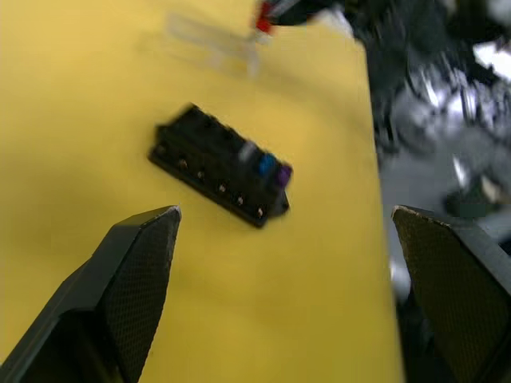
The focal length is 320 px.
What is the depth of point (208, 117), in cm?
22.6
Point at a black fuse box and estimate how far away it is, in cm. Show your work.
Location: (197, 149)
Edge pixels: (205, 195), (241, 137)
Size in the image = sqrt((241 - 205)^2 + (195 - 137)^2) = 68 px
Actual size ≈ 4.7 cm
Depth = focal length * actual size / size in the image = 320 * 4.7 / 68 = 22.1 cm
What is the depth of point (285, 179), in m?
0.212
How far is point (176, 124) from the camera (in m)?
0.218
